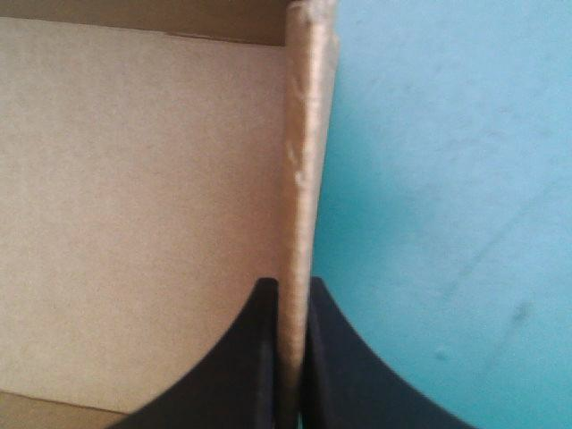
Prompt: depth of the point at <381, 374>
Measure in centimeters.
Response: 7.6cm.

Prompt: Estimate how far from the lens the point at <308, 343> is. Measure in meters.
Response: 0.088m.

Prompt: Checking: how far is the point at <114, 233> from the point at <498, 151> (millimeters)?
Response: 165mm.

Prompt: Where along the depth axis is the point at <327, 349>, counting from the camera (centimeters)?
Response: 8.3cm.

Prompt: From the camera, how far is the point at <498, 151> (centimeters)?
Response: 17.6cm.

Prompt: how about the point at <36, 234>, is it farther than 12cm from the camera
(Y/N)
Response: Y.

